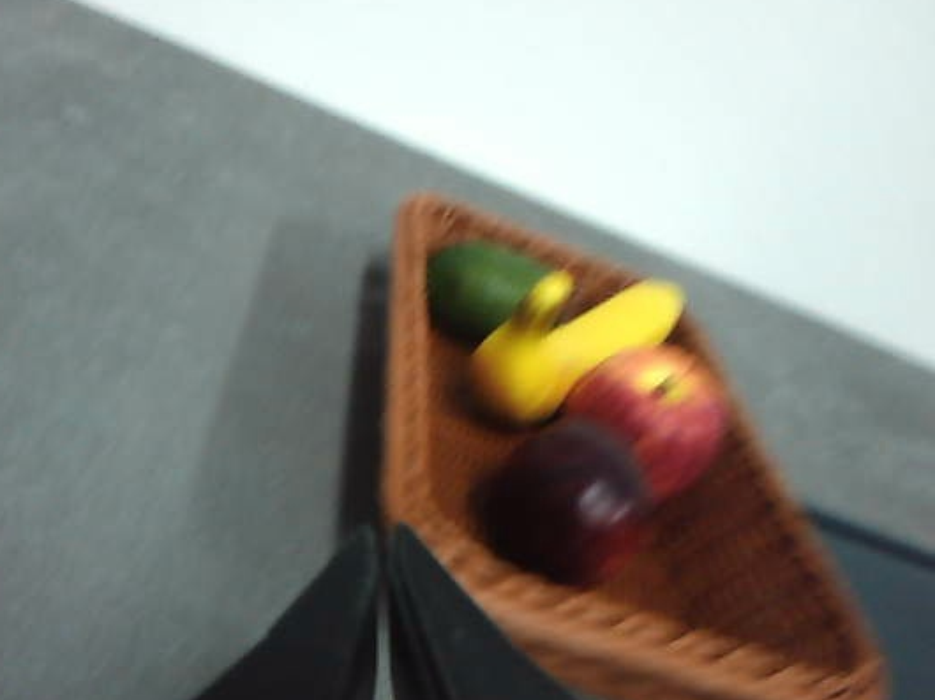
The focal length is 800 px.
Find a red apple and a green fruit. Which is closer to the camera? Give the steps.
Red apple: pixel (655, 395), depth ≈ 36.3 cm
Green fruit: pixel (478, 281), depth ≈ 43.3 cm
Depths: 36.3 < 43.3
Closer: red apple
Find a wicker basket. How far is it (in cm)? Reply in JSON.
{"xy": [733, 616], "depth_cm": 33.7}
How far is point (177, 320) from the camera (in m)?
0.385
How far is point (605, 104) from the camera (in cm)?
69.6
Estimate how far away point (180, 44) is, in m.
0.677
